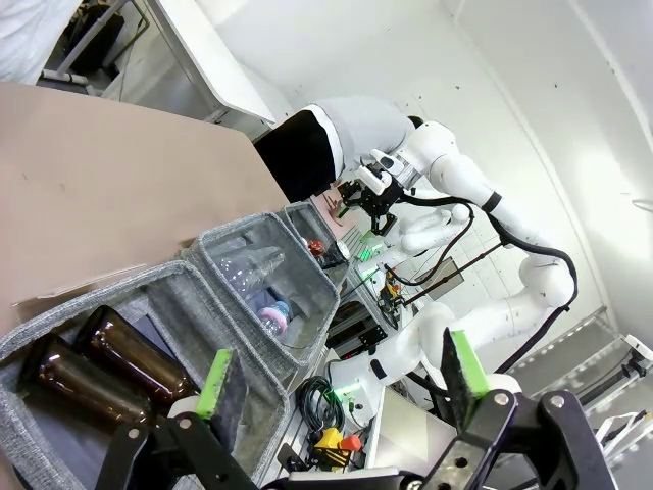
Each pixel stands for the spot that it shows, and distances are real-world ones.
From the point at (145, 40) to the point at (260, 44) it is 86 cm.
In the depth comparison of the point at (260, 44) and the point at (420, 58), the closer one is the point at (260, 44).
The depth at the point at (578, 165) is 227 cm.
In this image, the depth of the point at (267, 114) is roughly 167 cm.
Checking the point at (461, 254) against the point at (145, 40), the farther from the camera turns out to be the point at (461, 254).
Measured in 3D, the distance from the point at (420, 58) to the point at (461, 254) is 172 cm.
